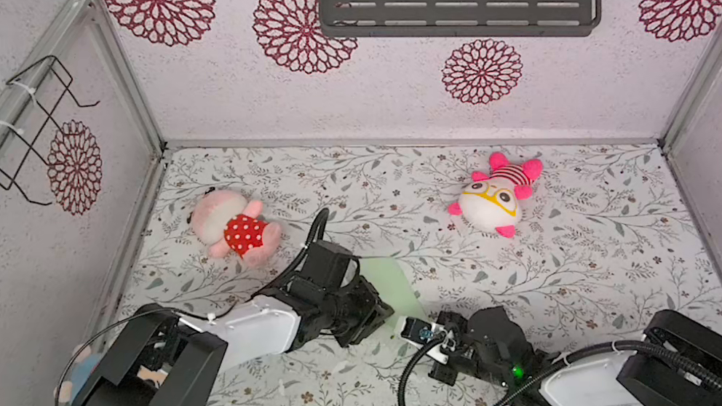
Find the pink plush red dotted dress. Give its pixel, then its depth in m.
(227, 223), 1.012 m
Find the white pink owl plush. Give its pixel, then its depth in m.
(492, 202), 1.032 m
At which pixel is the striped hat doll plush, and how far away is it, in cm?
(67, 391), 81.8 cm
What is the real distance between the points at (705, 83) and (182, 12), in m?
1.064
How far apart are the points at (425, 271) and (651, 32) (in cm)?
65.5
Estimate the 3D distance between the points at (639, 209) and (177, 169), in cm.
99.2
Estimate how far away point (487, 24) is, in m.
0.954
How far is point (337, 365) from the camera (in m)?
0.911
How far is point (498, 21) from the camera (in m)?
0.954
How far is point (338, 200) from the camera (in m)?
1.137
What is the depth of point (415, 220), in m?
1.107
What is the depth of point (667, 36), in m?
1.082
